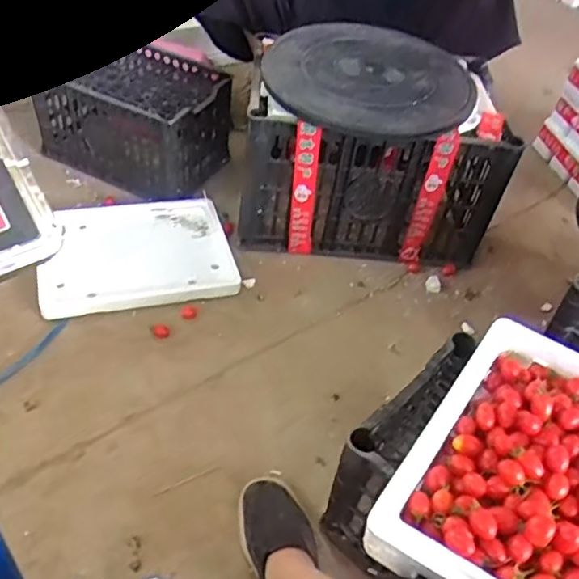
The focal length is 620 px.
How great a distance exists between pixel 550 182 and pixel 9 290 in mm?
1158

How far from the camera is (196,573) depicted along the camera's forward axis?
0.801 metres

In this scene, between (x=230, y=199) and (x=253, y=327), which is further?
(x=230, y=199)

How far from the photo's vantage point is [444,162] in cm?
104.1

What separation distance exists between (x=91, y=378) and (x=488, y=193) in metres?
0.746

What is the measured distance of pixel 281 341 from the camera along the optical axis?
3.418ft

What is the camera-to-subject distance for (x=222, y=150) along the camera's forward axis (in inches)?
52.69

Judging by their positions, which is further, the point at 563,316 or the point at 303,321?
the point at 303,321

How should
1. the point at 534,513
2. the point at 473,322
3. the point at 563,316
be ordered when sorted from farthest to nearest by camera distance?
the point at 473,322
the point at 563,316
the point at 534,513

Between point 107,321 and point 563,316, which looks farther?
point 107,321

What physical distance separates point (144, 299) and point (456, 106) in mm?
611

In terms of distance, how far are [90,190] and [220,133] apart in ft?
0.965

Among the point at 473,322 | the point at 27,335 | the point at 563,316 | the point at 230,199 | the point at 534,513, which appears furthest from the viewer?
the point at 230,199

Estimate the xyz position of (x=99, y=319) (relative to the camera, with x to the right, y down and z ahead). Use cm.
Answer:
(-32.3, 5.2, 105.0)

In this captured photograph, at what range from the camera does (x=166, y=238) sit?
3.889ft

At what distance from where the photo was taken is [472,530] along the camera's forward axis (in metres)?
0.596

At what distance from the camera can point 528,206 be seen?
4.392 ft

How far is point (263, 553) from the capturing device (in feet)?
2.480

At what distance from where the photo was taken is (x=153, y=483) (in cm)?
85.4

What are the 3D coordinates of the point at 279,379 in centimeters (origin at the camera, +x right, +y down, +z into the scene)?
(-1.6, 14.6, 100.0)

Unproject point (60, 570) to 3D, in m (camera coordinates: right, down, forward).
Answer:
(-0.293, 0.359, 0.789)

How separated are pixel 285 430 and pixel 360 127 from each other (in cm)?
49.6

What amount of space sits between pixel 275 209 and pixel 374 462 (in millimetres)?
585
